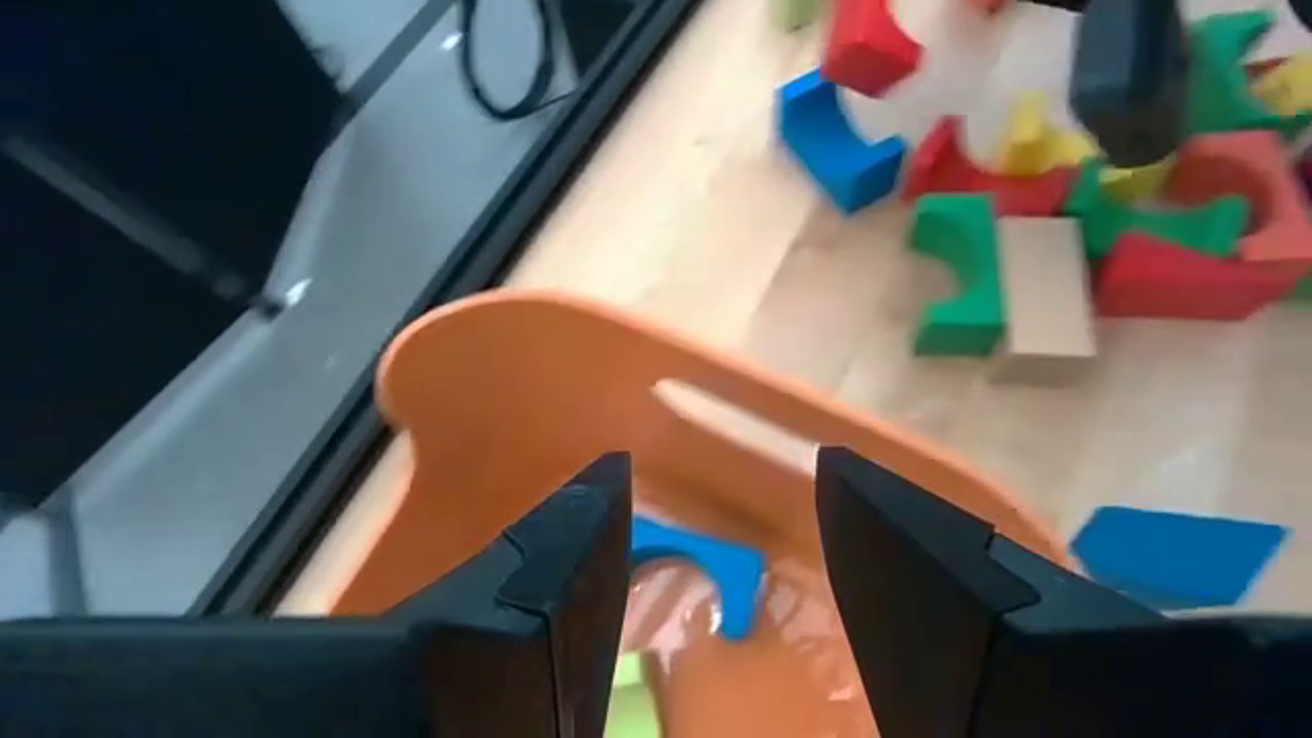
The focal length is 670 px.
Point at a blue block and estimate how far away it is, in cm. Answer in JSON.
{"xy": [853, 167], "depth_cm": 29.2}
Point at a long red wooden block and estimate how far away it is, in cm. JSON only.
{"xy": [1163, 279], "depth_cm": 25.1}
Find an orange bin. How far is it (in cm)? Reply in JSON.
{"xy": [521, 376], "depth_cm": 19.8}
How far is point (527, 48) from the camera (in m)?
1.453
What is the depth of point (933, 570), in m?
0.067
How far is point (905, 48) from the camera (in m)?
0.257
